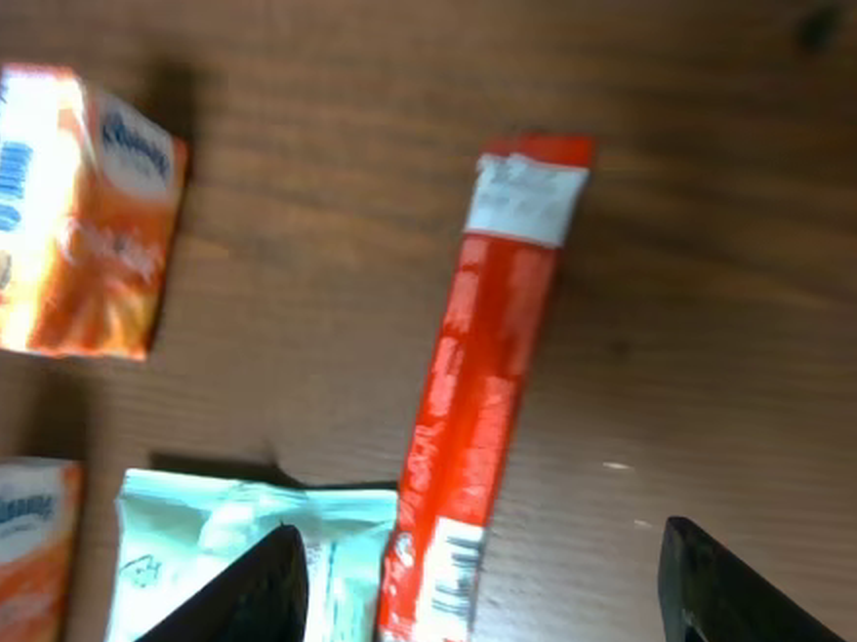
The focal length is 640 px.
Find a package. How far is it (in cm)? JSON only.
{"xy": [81, 186], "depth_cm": 16.5}
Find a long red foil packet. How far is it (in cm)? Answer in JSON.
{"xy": [531, 166], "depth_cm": 19.4}
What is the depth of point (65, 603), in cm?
20.6
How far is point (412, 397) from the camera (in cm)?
19.7
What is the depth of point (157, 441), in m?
0.207
